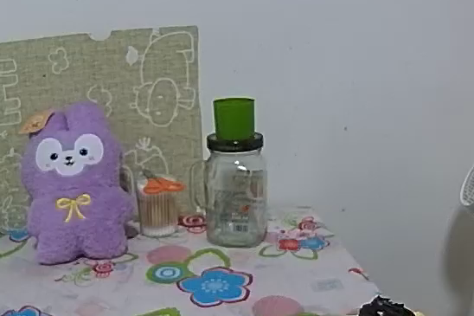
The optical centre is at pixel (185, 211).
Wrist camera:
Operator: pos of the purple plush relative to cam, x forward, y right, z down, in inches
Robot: [26.0, -5.1, -0.6]
